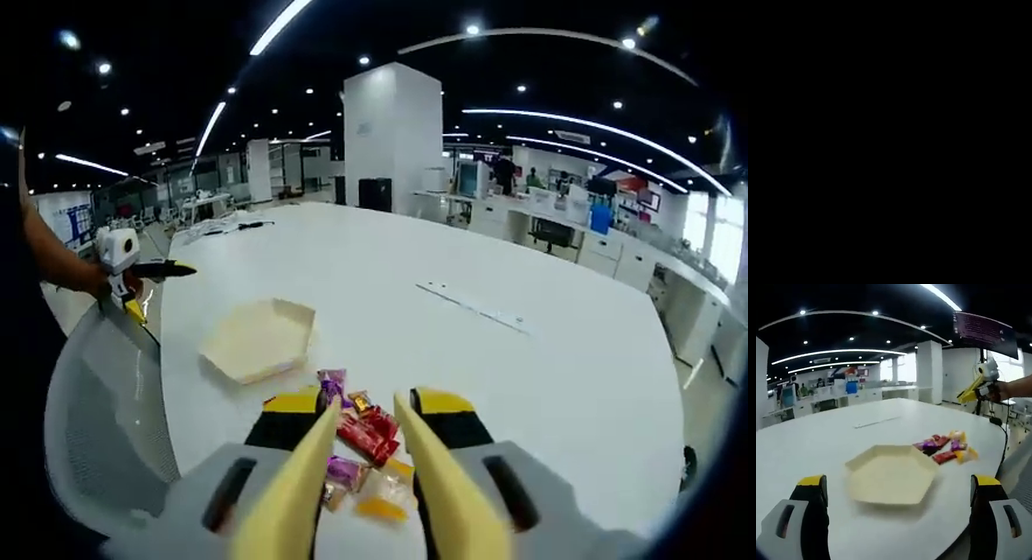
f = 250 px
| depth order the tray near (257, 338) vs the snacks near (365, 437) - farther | the tray |
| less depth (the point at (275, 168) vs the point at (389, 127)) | the point at (389, 127) |
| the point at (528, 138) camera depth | 15.0 ft |
